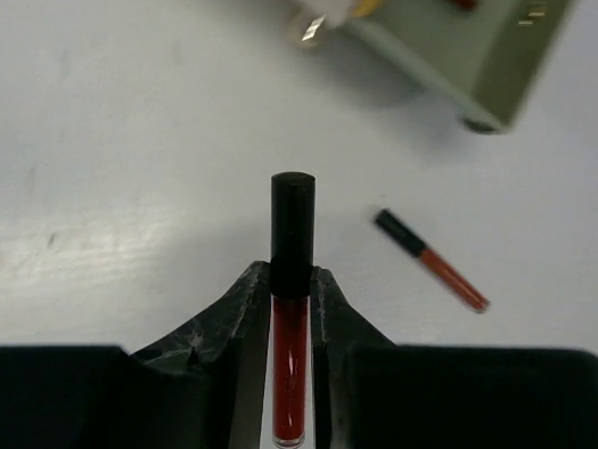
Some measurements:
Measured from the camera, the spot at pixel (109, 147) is 26.2 centimeters away.
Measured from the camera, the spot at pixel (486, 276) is 32.4 centimeters away.
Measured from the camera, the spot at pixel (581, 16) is 36.7 centimeters away.
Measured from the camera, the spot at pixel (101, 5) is 26.7 centimeters away.
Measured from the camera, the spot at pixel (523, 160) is 34.0 centimeters away.
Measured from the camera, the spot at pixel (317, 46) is 30.0 centimeters away.
